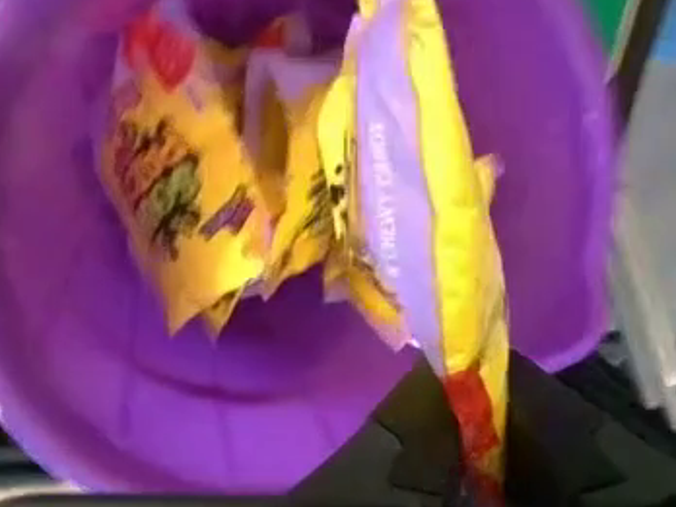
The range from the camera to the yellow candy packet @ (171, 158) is 18.3 cm.
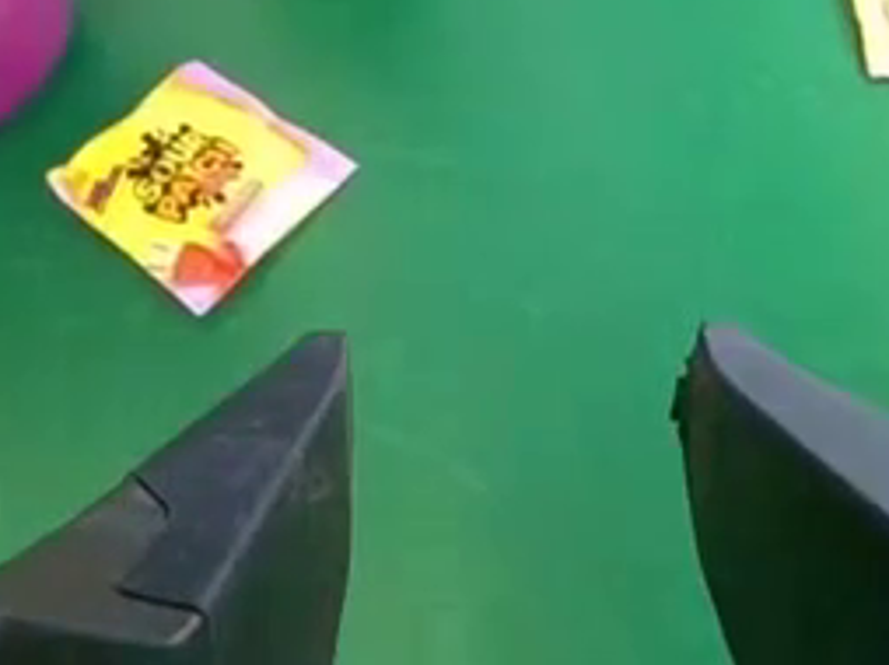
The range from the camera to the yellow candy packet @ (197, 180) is 40.5 cm.
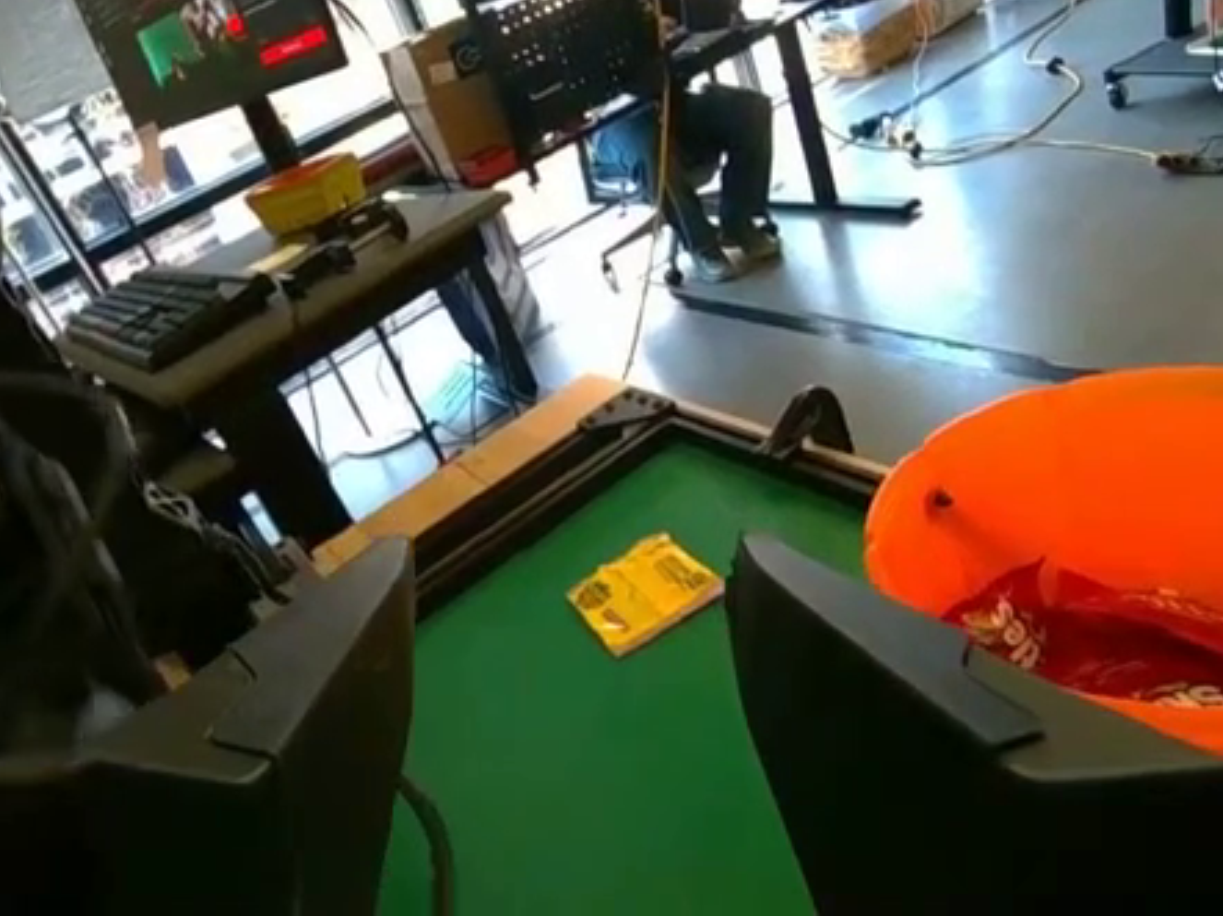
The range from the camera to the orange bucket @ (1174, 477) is 35.6 cm.
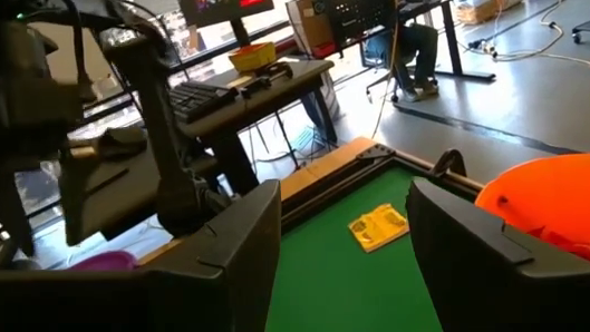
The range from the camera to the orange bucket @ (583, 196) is 36.3 cm.
